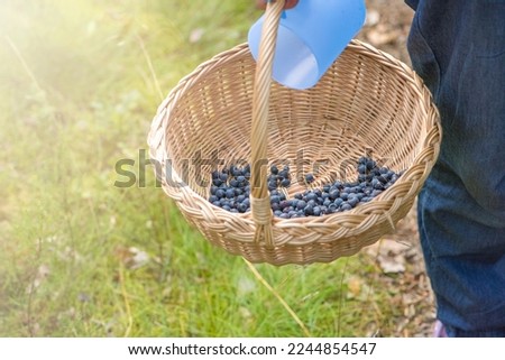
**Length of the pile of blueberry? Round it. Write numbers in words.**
twenty-three centimetres

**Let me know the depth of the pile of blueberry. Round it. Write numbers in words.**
one hundred forty-six centimetres

